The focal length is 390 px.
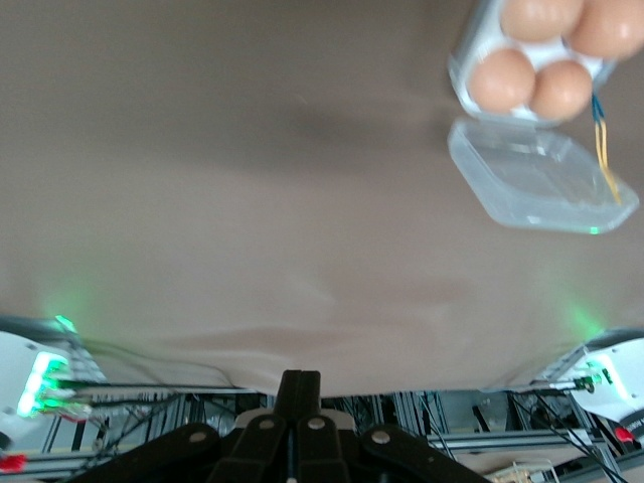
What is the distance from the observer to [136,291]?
1.548 ft

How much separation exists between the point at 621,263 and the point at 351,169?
42.8cm

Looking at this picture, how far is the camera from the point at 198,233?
0.406 meters

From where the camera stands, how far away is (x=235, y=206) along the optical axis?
1.257 ft

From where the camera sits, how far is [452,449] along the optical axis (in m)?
0.841

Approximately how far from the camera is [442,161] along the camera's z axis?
14.43 inches

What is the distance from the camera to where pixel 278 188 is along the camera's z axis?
37.2 centimetres

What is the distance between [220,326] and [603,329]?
2.178 feet

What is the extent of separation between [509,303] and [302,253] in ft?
1.125

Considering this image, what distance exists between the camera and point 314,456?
0.314 feet

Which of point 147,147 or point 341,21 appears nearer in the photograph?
point 341,21

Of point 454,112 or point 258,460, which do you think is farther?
point 454,112

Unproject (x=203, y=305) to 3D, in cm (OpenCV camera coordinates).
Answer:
(-15.8, 7.8, 50.8)

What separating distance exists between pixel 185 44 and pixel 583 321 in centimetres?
71.7

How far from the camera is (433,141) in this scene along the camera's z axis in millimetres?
348

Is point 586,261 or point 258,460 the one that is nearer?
point 258,460

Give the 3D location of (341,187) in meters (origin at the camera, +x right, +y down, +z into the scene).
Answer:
(0.016, -0.056, 0.379)
